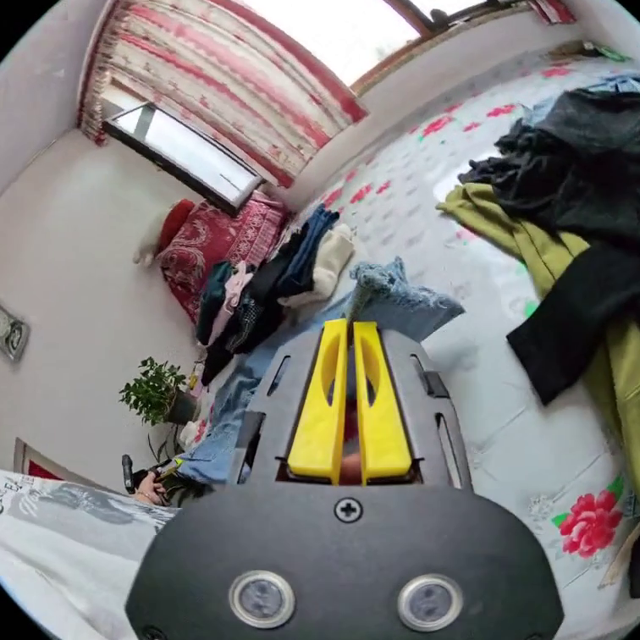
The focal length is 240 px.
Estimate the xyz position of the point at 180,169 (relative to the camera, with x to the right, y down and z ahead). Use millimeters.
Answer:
(-962, -1012, 1289)

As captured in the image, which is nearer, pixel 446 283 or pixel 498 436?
pixel 498 436

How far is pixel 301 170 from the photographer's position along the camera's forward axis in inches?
57.18

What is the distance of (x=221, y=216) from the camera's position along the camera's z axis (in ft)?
4.868

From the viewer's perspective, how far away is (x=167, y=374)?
117.2cm

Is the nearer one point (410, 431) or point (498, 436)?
point (410, 431)

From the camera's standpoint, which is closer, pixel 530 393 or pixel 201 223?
pixel 530 393

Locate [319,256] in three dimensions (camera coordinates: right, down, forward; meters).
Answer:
(-0.003, -0.196, 0.719)

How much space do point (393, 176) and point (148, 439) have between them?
2.043m

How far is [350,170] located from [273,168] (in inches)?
21.06

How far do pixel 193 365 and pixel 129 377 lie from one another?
0.475 meters

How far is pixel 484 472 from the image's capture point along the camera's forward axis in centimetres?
21.1

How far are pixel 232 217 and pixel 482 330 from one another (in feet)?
5.442

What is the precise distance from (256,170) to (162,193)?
2.730 feet

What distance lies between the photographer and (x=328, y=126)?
117.0cm

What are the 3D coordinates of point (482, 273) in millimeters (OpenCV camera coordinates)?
(282, -83, 351)

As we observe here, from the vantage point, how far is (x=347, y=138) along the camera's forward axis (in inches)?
48.17

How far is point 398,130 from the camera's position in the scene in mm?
1094

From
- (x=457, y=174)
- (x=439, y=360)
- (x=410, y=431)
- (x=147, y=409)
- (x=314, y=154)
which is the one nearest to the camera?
(x=410, y=431)

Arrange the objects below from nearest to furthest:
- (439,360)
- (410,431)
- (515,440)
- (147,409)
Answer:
(410,431) < (515,440) < (439,360) < (147,409)

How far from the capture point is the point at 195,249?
1.367m

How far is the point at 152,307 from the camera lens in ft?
4.921

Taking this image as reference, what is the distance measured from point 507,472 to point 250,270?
934mm
